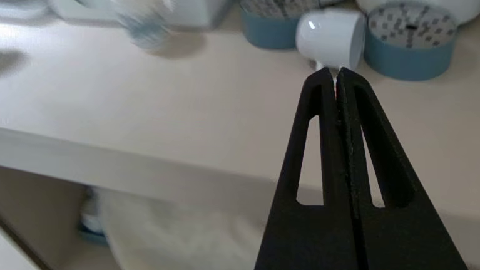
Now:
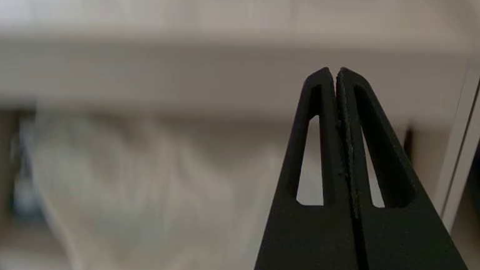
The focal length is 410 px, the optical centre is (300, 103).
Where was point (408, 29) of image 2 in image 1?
[470, 186]
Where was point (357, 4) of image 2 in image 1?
[417, 134]
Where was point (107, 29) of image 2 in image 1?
[167, 152]
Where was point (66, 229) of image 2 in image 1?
[128, 263]
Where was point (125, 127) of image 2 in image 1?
hidden
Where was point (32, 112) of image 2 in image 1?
hidden
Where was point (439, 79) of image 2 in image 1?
out of view
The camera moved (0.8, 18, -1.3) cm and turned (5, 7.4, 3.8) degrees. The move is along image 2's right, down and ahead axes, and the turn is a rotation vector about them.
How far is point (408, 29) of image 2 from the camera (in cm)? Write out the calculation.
Same point in image 1: (470, 186)
Lens distortion: small
Without the rotation = (470, 186) rotated by (-5, -7.4, -3.8) degrees = (420, 210)
Shift in y = 210 - 29 = 181 px
Pixels from centre = 210 - 103 = 107 px
Depth = (focal length * move down - pixels from centre * move ahead) / shift = (410 * 18 - 107 * (-1.3)) / 181 = (7380 - (-139.1)) / 181 = 7519.1 / 181 = 41.5 cm
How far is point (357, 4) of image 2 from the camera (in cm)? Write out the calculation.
Same point in image 1: (417, 134)
Lens distortion: small
Without the rotation = (417, 134) rotated by (-5, -7.4, -3.8) degrees = (365, 163)
Shift in y = 163 - 4 = 159 px
Pixels from centre = 163 - 103 = 60 px
Depth = (focal length * move down - pixels from centre * move ahead) / shift = (410 * 18 - 60 * (-1.3)) / 159 = (7380 - (-78)) / 159 = 7458 / 159 = 46.9 cm
